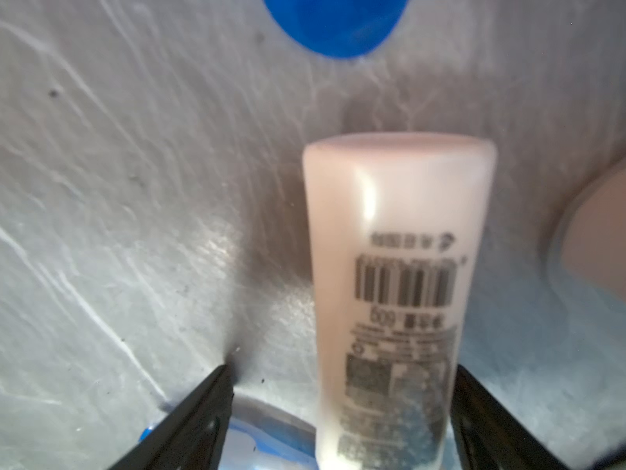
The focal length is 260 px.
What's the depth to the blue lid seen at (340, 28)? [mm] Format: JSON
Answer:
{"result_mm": 57}
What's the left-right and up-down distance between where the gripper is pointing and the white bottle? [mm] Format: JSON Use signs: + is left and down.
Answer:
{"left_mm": -12, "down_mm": -64}
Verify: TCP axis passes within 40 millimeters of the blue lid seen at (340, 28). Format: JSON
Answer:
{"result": false}
